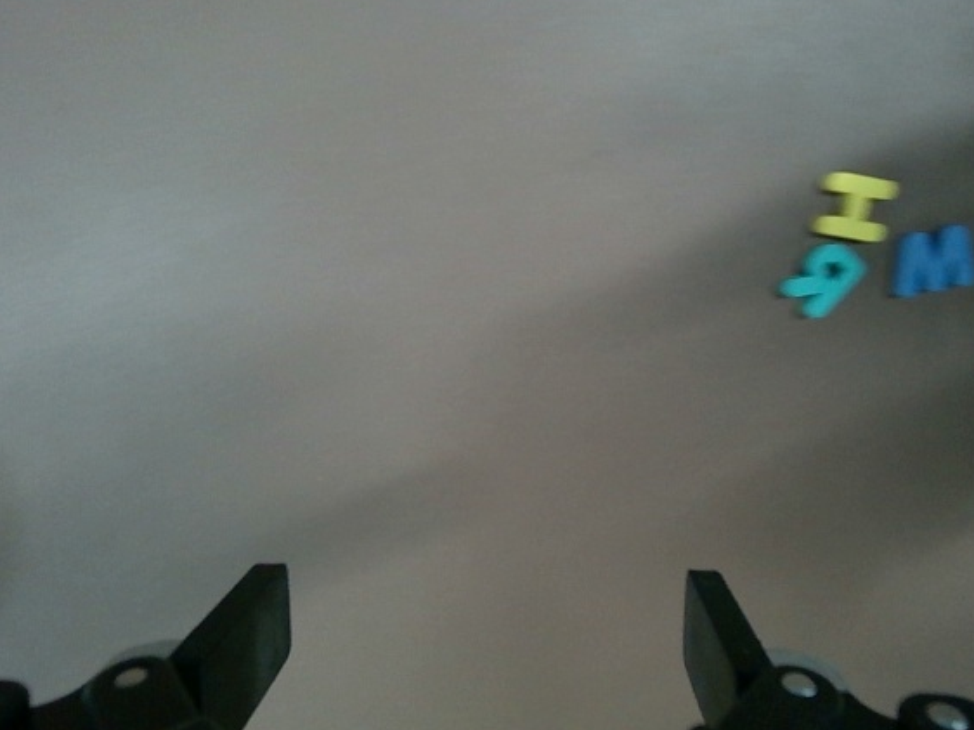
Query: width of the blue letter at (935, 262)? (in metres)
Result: 0.028 meters
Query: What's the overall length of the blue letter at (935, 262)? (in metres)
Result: 0.040 meters
